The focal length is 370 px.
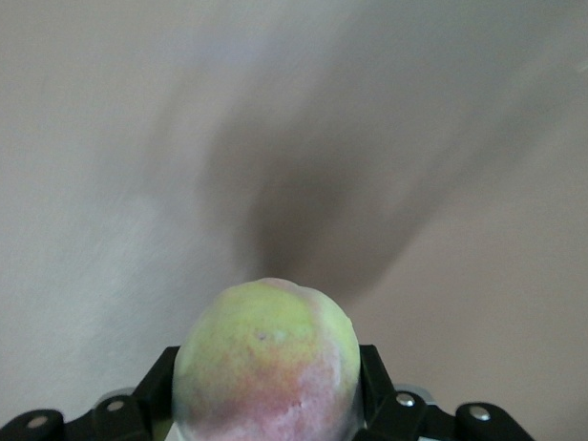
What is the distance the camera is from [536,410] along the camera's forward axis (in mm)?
248

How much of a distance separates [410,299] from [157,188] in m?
0.148

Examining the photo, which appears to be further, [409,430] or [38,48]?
[38,48]

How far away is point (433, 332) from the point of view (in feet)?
0.715

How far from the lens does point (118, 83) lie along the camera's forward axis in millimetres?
159

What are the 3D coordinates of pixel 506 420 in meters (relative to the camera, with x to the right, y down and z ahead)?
(0.057, 0.053, 0.097)

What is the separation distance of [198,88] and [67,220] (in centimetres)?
9.2

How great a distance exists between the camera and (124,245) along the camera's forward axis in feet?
0.613

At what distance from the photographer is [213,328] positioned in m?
0.123

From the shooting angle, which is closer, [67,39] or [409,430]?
[409,430]

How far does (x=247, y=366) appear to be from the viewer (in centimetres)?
11.3

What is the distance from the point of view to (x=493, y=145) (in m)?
0.178

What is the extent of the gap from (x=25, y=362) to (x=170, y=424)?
133 mm

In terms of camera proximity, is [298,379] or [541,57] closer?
[298,379]

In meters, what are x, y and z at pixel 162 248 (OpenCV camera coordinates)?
(-0.067, 0.014, 0.188)

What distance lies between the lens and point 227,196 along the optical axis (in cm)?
18.0

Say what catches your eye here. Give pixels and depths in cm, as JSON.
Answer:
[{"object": "round yellow-pink peach", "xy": [264, 370], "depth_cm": 11.2}]

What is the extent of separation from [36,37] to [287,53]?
10.4 cm
